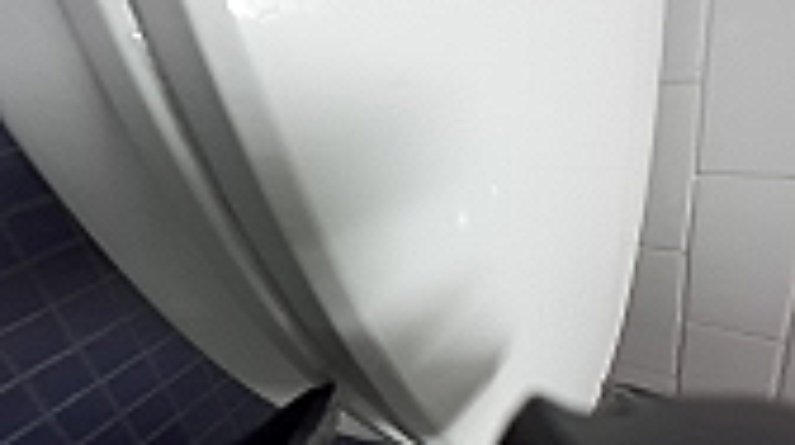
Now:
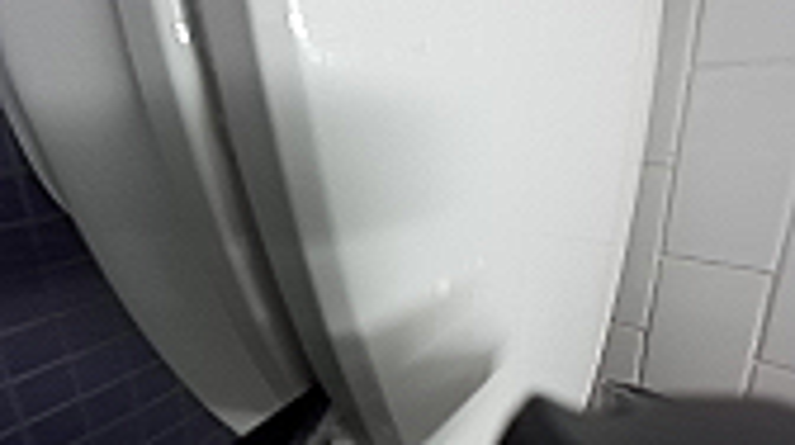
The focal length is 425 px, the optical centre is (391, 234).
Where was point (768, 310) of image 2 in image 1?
out of view
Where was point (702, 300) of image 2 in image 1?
[742, 215]
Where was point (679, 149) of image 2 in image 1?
[705, 59]
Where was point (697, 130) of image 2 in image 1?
[725, 35]
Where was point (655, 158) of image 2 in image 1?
[678, 76]
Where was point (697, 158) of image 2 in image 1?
[727, 67]
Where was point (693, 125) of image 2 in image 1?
[720, 31]
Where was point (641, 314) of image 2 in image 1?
[678, 237]
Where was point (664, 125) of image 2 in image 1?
[688, 35]
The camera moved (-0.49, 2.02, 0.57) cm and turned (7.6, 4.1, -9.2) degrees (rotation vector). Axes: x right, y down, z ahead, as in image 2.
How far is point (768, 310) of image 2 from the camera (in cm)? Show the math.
In image 1: out of view, so can't triangulate
Estimated depth ≈ 34.9 cm
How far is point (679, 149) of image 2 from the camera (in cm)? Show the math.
In image 1: (705, 59)
Lens distortion: small
Without the rotation = (705, 59) rotated by (-7.6, -4.1, 9.2) degrees = (668, 173)
Shift in y = 173 − 149 = 24 px
Pixels from centre = 173 − 234 = -61 px
Depth = (focal length × move down − pixels from centre × move ahead) / shift = (425 × 2.02 − (-61) × 0.57) / 24 = (858.5 − (-34.77)) / 24 = 893.27 / 24 = 37.2 cm
